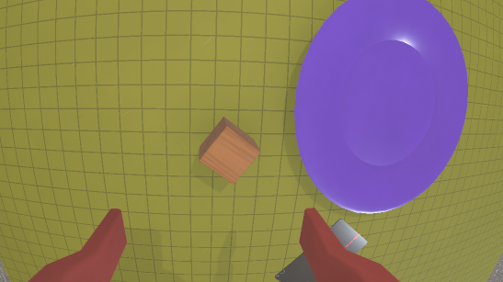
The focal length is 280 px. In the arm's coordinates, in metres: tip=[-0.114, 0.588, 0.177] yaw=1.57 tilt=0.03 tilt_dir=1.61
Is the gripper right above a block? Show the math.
Block: pixel (228, 151)
Going straight down, the gripper lands at: (209, 156)
Offset right in the picture: about 0.011 m
Offset up in the picture: about 0.013 m
Picture right, in the arm's axes = (cos(yaw), sin(yaw)) = (cos(1.57), sin(1.57)) = (0.001, 1.000)
Picture up, in the arm's axes = (-sin(yaw), cos(yaw)) = (-1.000, 0.001)
Move = offset right * picture right + offset up * picture up = 0.011 * (0.001, 1.000) + 0.013 * (-1.000, 0.001) = (-0.013, 0.011) m
New position = tip + move = (-0.114, 0.588) + (-0.013, 0.011) = (-0.127, 0.599) m
Distance to move = sqrt((-0.013)^2 + 0.011^2) = 0.017 m
Lined up (within 0.02 m)? 0.017 < 0.02, so yes
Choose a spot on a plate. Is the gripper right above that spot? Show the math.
Plate: pixel (380, 100)
Going straight down, the gripper lands at: (209, 156)
Offset right in the picture: about 0.135 m
Offset up in the picture: about 0.042 m
Picture right, in the arm's axes = (cos(yaw), sin(yaw)) = (cos(1.57), sin(1.57)) = (0.001, 1.000)
Picture up, in the arm's axes = (-sin(yaw), cos(yaw)) = (-1.000, 0.001)
Move = offset right * picture right + offset up * picture up = 0.135 * (0.001, 1.000) + 0.042 * (-1.000, 0.001) = (-0.042, 0.135) m
New position = tip + move = (-0.114, 0.588) + (-0.042, 0.135) = (-0.156, 0.723) m
Distance to move = sqrt((-0.042)^2 + 0.135^2) = 0.141 m
Lined up (within 0.02 m)? 0.141 >= 0.02, so no
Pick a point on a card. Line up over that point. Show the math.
Card: pixel (301, 269)
Going straight down, the gripper lands at: (209, 156)
Offset right in the picture: about 0.086 m
Offset up in the picture: about -0.122 m
Picture right, in the arm's axes = (cos(yaw), sin(yaw)) = (cos(1.57), sin(1.57)) = (0.001, 1.000)
Picture up, in the arm's axes = (-sin(yaw), cos(yaw)) = (-1.000, 0.001)
Move = offset right * picture right + offset up * picture up = 0.086 * (0.001, 1.000) + (-0.122) * (-1.000, 0.001) = (0.122, 0.086) m
New position = tip + move = (-0.114, 0.588) + (0.122, 0.086) = (0.008, 0.674) m
Distance to move = sqrt(0.122^2 + 0.086^2) = 0.149 m
Lined up already (within 0.02 m)? 0.149 >= 0.02, so no
